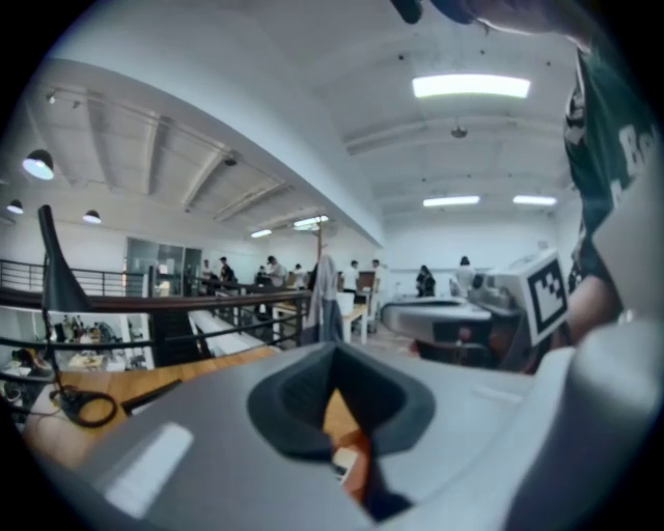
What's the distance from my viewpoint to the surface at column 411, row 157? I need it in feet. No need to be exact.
8
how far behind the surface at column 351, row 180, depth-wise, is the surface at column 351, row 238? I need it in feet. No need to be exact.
9
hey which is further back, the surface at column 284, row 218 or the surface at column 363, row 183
surface at column 284, row 218
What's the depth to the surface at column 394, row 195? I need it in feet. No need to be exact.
12
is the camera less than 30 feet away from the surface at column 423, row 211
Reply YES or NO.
YES
